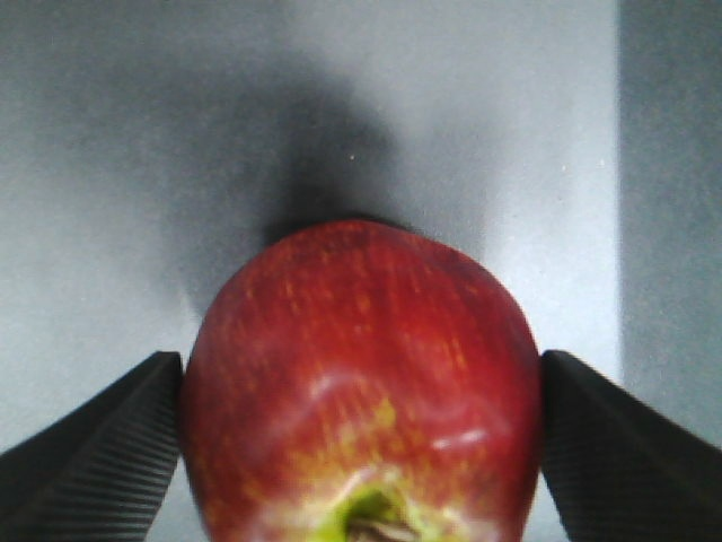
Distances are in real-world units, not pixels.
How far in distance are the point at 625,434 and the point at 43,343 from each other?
135 mm

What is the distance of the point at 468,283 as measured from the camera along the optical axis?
10.4 centimetres

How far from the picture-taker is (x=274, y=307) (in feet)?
0.317

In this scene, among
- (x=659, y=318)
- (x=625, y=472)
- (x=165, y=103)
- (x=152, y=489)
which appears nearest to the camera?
(x=625, y=472)

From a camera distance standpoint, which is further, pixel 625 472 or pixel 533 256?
pixel 533 256

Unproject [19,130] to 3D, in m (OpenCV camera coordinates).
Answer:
(-0.078, -0.028, 0.126)

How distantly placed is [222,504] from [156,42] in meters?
0.095

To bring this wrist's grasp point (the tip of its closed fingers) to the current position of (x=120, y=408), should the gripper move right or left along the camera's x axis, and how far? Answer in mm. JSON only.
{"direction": "left", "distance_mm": 39}

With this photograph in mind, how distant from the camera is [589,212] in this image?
0.144 m

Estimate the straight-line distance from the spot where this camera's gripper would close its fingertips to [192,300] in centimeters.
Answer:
5.3

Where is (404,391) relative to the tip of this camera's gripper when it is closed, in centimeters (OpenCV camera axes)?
(0.6, -0.8, -3.2)

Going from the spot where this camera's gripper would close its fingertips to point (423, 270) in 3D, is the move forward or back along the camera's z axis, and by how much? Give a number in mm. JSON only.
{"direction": "back", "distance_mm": 18}

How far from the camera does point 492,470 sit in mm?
90

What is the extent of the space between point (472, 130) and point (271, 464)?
3.48 inches

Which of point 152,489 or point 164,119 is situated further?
point 164,119

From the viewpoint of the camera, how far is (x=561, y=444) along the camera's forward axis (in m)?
0.082

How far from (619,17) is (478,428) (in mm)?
99

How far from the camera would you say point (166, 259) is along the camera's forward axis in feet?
0.457

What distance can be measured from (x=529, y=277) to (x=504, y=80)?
0.051m

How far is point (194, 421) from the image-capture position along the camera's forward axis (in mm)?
87

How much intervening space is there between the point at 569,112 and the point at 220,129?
0.083 m

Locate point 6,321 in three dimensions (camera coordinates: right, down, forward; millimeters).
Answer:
(-90, 17, 141)

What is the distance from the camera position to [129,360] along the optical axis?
0.483 feet

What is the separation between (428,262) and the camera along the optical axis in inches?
4.14

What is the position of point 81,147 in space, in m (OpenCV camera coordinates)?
(-0.065, -0.024, 0.129)

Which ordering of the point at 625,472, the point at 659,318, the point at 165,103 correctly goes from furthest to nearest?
the point at 659,318 > the point at 165,103 > the point at 625,472
